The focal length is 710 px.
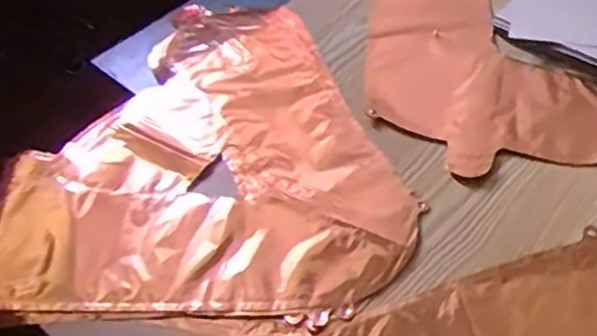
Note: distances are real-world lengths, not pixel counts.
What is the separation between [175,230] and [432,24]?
35.9 cm

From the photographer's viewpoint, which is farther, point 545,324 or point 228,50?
point 228,50

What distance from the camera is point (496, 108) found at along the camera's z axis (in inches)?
26.42

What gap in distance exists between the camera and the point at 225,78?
2.456 feet

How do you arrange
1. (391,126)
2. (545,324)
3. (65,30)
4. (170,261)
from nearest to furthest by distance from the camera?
(545,324), (170,261), (391,126), (65,30)

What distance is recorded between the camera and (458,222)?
588 mm

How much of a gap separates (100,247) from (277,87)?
234 mm

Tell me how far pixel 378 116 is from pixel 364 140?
0.088ft

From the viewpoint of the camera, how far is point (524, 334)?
51.4 cm

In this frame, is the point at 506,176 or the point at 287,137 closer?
the point at 506,176

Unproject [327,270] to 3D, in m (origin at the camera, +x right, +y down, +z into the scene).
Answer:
(0.024, 0.081, 0.570)

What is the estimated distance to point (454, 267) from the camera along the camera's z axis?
56.1cm

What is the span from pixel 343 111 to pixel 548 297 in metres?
0.270

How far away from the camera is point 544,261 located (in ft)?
1.801

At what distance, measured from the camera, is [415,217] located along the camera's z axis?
59.8cm

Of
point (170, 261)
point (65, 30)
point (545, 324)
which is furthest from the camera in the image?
point (65, 30)

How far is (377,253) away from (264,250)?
3.76 inches

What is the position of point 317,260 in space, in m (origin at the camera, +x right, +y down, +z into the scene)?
(0.016, 0.074, 0.577)

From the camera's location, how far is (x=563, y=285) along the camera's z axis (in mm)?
534

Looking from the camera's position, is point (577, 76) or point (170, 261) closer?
point (170, 261)

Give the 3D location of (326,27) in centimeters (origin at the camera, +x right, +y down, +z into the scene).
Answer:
(3.1, -15.5, 78.1)

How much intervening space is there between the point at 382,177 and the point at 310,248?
98mm

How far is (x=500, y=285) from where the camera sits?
0.546 meters
